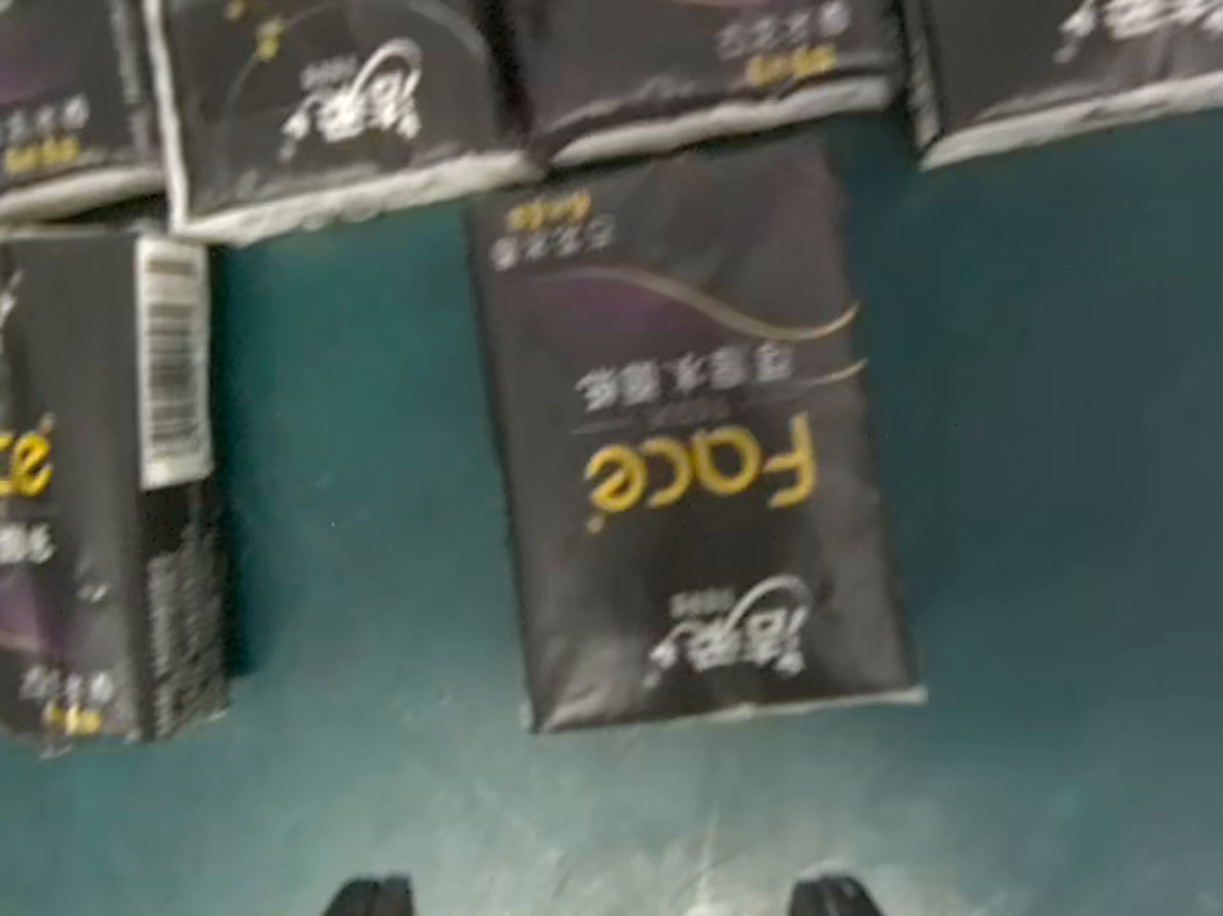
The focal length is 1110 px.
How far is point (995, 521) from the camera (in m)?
0.148
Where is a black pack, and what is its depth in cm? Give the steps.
Pixel: (708, 593)
Edge pixels: (505, 465), (868, 417)
Span in the image = √((868 − 505)² + (465 − 417)²) = 366 px
Physical span ≈ 4.4 cm
Depth = focal length × physical span / span in the image = 1110 × 4.4 / 366 = 13.3 cm
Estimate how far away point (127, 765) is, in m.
0.167
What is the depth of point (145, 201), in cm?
15.6
